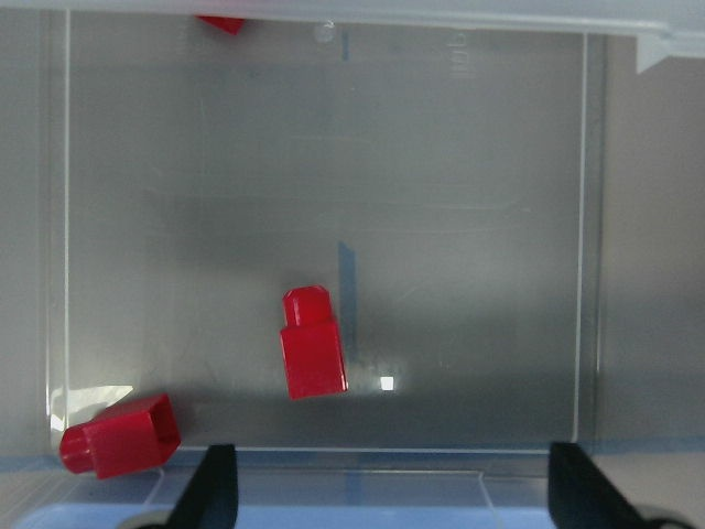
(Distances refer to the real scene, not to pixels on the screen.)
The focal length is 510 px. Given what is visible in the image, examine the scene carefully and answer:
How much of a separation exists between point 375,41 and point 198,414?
0.804ft

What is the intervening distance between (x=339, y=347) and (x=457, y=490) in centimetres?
11.2

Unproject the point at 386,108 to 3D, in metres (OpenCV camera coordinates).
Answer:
(0.017, -0.092, 0.302)

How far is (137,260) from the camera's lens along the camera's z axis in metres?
0.30

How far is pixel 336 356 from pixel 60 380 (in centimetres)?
17.0

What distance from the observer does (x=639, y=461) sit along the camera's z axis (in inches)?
12.26

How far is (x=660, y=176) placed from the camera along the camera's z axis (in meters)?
0.31

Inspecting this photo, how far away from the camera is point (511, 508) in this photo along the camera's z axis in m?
0.28

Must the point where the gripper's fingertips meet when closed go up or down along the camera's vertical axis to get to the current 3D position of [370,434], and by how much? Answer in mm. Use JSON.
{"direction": "down", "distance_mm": 44}

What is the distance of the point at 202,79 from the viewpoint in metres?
0.30

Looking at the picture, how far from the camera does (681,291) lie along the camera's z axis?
30.9 centimetres

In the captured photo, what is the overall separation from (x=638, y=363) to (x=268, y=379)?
0.23 m

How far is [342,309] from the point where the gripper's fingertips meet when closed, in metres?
0.15

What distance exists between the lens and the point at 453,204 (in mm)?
304

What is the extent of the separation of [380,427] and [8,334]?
0.747 feet

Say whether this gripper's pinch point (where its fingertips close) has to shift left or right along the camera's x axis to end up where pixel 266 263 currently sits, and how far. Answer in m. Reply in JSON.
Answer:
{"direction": "left", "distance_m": 0.066}

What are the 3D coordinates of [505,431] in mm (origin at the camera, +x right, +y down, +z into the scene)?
(90, 101, 309)

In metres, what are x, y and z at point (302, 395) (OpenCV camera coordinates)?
(-0.029, 0.069, 0.270)

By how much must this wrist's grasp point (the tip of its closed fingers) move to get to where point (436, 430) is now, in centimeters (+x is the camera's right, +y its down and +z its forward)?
(3.6, 4.2, 14.8)

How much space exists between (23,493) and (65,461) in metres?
0.05

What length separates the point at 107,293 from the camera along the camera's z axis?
0.988 ft

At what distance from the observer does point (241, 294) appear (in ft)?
0.99
